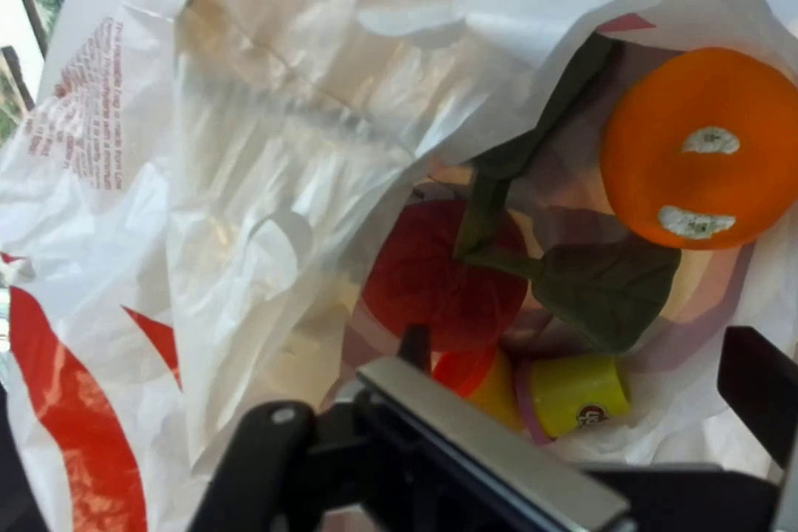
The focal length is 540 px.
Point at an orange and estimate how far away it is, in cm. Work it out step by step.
Position in the image: (708, 148)
Edge pixels: (635, 85), (778, 218)
Span in pixels = √((778 - 635)² + (218 - 85)²) = 195 px
Actual span ≈ 7.1 cm
Depth = focal length · actual span / span in pixels = 540 · 7.1 / 195 = 19.7 cm
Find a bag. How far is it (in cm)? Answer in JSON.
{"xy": [89, 221], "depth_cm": 24.9}
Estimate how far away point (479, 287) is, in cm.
27.0
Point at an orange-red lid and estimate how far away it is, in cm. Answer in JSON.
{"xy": [473, 377], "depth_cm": 30.4}
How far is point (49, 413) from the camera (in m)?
0.214
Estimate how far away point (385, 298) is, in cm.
26.6
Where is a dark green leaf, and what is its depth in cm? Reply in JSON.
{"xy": [609, 289], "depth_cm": 25.5}
